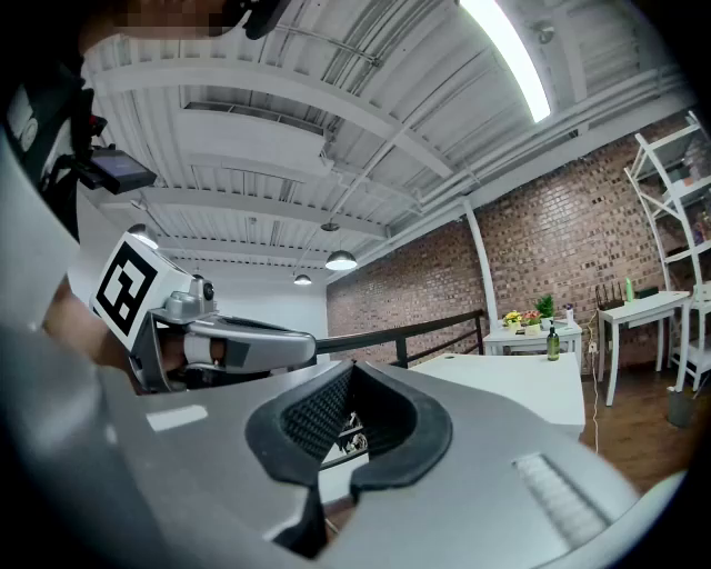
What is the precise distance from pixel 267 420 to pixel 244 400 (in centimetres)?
1.5

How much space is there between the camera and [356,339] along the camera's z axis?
2.557ft

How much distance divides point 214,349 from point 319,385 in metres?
0.085

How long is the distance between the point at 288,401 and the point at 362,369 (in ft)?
0.157

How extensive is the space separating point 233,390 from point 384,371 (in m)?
0.078

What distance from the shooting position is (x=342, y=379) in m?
0.092

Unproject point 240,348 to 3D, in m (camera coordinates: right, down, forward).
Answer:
(-0.083, 0.047, 0.101)

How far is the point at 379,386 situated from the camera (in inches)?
3.15

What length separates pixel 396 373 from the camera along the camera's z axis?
0.280ft

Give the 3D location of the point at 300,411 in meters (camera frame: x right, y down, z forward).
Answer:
(-0.025, 0.058, 0.062)

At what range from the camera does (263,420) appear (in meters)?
0.046

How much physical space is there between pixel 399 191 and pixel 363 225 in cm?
100.7

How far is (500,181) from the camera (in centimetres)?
159.2

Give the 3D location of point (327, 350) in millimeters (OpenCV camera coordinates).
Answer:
(-132, 300, 708)

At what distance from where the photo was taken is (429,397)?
0.201 feet

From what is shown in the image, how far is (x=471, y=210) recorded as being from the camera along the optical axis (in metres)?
1.946

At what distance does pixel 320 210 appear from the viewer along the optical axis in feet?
9.515
